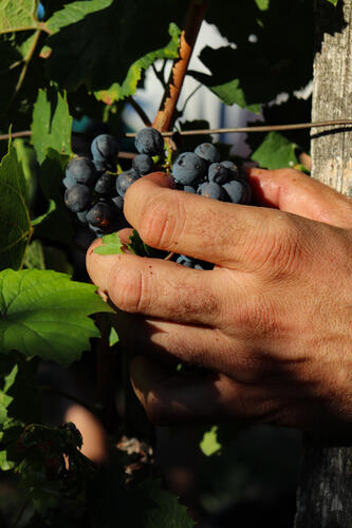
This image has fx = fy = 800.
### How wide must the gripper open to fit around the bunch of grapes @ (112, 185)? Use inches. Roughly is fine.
3 in or so.

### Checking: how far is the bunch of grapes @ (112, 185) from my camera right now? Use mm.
I'd estimate 376 mm.

